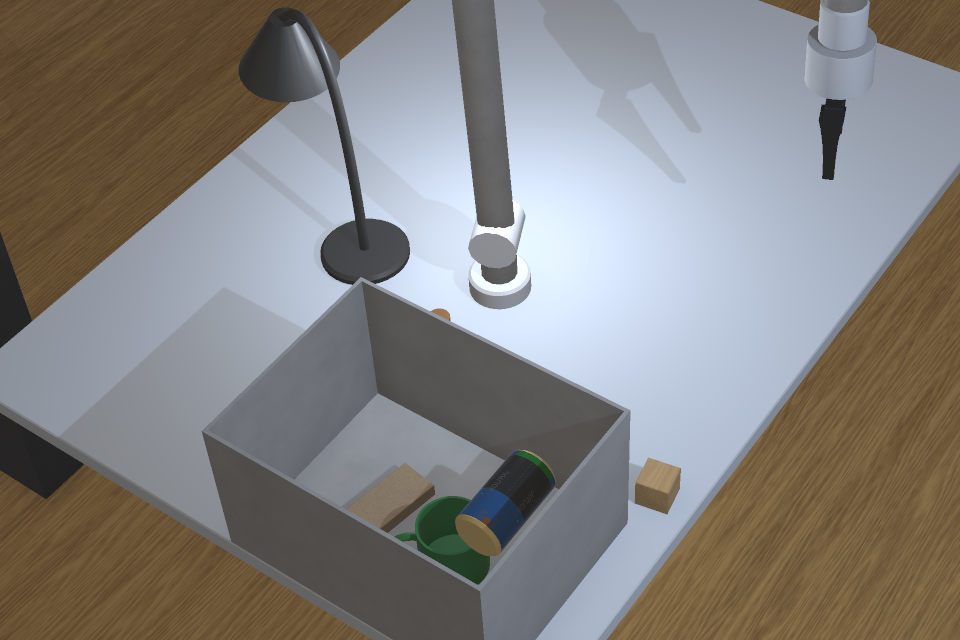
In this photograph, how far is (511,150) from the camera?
102.25 inches

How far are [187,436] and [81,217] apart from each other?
1631 mm

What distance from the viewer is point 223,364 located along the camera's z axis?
2.321 metres

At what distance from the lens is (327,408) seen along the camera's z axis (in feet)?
7.116

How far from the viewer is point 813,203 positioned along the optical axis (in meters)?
2.483

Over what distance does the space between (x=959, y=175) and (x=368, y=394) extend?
192.9cm

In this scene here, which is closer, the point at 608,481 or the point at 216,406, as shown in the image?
the point at 608,481

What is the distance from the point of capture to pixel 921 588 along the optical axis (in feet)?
9.734

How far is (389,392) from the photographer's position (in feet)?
7.370

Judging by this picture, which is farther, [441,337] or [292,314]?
[292,314]

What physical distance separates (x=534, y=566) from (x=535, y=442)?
24.8 centimetres

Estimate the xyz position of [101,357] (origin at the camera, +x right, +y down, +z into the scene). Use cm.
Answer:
(-52.9, 5.2, 234.1)

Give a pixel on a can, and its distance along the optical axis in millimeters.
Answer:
[505,502], 1954 millimeters

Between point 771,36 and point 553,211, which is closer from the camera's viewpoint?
point 553,211

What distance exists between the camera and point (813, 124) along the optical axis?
2.604m

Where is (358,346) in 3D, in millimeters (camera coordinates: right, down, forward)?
(-157, 34, 2170)

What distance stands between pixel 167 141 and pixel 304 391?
1.939 metres

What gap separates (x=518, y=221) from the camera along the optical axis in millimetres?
2301
